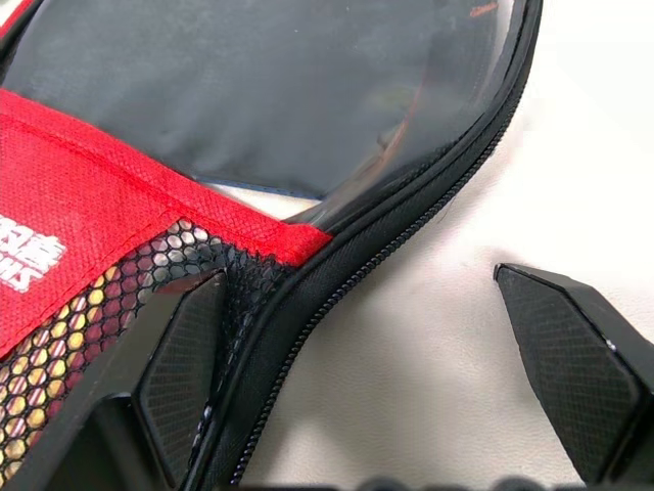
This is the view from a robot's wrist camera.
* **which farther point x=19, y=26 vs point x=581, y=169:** point x=19, y=26
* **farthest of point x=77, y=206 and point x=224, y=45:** point x=224, y=45
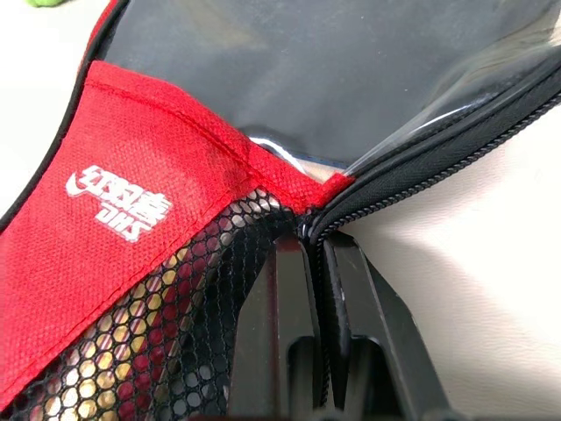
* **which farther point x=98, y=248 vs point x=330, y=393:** point x=98, y=248
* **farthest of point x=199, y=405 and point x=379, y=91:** point x=379, y=91
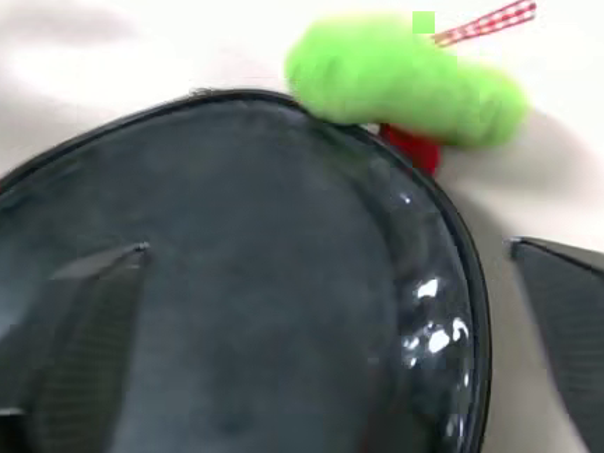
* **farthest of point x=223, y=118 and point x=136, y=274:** point x=223, y=118
